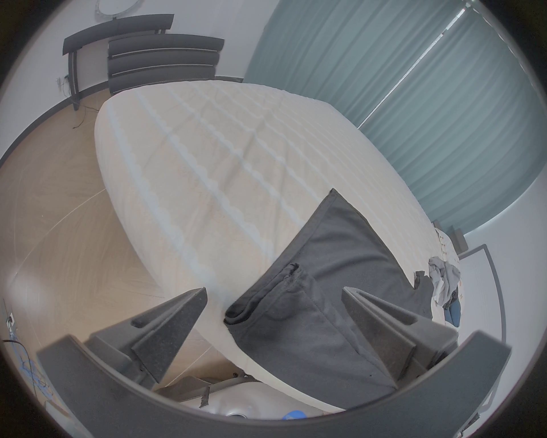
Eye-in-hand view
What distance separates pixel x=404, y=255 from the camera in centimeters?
approx. 35 cm

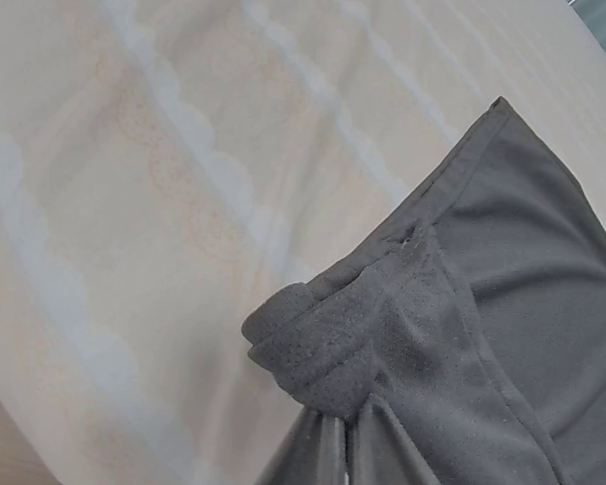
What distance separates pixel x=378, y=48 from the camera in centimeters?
approx. 22 cm

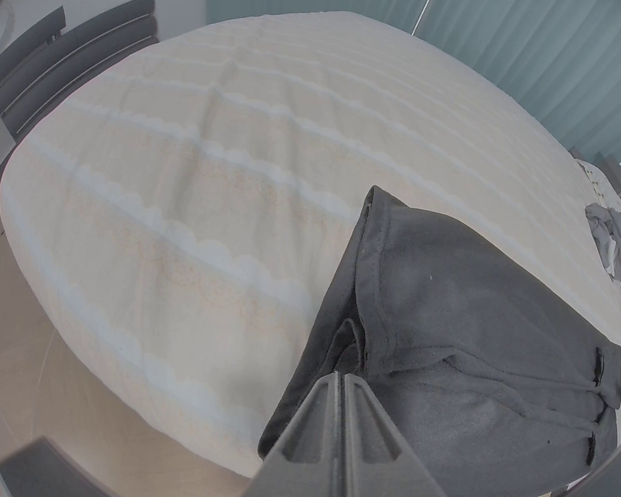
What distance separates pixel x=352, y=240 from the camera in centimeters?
approx. 15 cm

